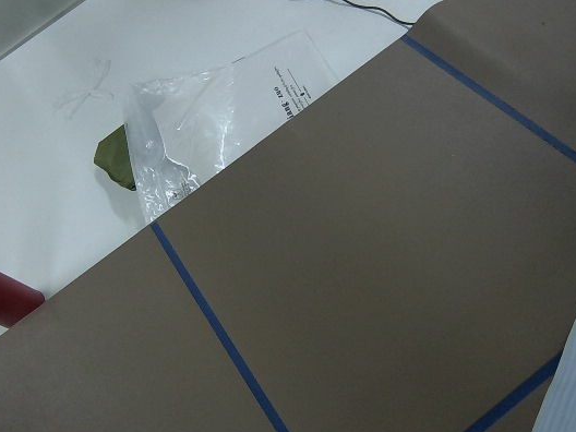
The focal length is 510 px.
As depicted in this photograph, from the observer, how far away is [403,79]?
2.078 feet

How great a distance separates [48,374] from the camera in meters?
0.571

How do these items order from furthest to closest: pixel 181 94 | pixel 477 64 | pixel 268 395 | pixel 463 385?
pixel 181 94, pixel 477 64, pixel 268 395, pixel 463 385

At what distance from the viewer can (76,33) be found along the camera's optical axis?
3.426 feet

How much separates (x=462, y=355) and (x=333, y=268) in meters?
0.152

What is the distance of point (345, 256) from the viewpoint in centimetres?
54.2

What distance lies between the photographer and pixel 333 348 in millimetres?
500

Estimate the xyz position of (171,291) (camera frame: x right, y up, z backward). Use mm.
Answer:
(-133, -87, -579)

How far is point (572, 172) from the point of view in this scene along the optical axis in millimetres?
519

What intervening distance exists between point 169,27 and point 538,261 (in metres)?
0.782

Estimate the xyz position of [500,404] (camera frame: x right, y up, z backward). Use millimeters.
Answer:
(185, -164, -439)

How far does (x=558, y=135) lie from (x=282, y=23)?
0.526m

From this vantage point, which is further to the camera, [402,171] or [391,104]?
[391,104]

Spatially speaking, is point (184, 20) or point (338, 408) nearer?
point (338, 408)

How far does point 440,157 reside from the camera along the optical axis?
56.8 cm

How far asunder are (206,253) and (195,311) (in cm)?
7.0

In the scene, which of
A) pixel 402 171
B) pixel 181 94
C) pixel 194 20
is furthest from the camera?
pixel 194 20

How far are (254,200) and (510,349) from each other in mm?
317

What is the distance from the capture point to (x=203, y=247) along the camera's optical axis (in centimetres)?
59.6

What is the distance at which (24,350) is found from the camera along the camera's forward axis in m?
0.594

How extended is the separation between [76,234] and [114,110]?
244 mm

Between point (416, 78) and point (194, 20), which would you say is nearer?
point (416, 78)

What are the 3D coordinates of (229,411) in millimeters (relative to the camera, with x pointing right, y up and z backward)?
(-58, -194, -497)
